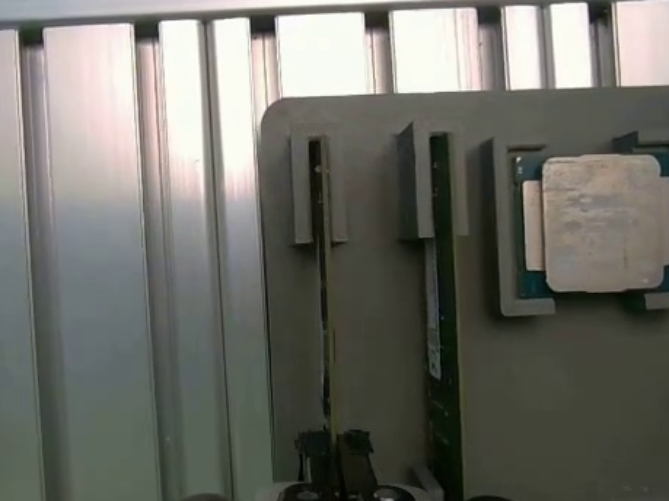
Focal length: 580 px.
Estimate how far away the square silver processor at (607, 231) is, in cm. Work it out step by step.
Physical size ≈ 4.3 cm
Edge pixels: (605, 154), (609, 291)
Apparent size = sqrt((609 - 605)^2 + (291 - 154)^2) = 137 px
Depth = focal length * physical size / apparent size = 580 * 4.3 / 137 = 18.2 cm
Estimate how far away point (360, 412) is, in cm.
18.9
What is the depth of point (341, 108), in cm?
19.2
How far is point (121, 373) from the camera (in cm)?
19.6
